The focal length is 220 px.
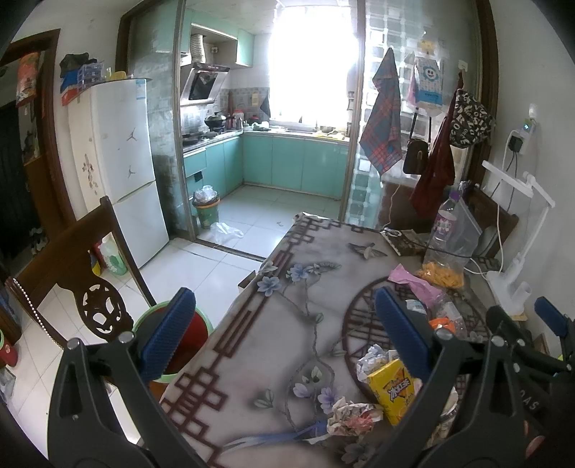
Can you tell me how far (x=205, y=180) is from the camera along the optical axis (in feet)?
7.26

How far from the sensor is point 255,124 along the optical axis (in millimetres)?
2759

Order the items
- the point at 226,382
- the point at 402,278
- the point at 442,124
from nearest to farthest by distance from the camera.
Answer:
1. the point at 226,382
2. the point at 402,278
3. the point at 442,124

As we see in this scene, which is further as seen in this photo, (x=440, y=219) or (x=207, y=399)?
(x=440, y=219)

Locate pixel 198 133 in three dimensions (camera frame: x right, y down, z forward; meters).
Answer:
(-0.982, -1.034, 2.182)

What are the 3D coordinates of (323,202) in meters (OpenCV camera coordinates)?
(0.463, -0.281, 2.693)

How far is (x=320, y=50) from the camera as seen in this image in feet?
7.46

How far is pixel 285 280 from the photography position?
21.58 inches

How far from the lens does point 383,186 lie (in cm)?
117.5

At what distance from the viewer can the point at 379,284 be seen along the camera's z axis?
0.54 m

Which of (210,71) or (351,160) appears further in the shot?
(210,71)

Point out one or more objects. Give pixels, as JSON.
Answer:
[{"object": "bin", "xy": [193, 336]}]

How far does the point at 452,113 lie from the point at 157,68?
6.515 ft

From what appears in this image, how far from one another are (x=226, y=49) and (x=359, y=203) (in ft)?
8.99

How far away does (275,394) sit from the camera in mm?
299

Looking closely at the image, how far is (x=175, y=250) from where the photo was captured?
1.77 meters

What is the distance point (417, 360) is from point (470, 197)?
1195 millimetres

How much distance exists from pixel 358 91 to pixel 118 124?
1500mm
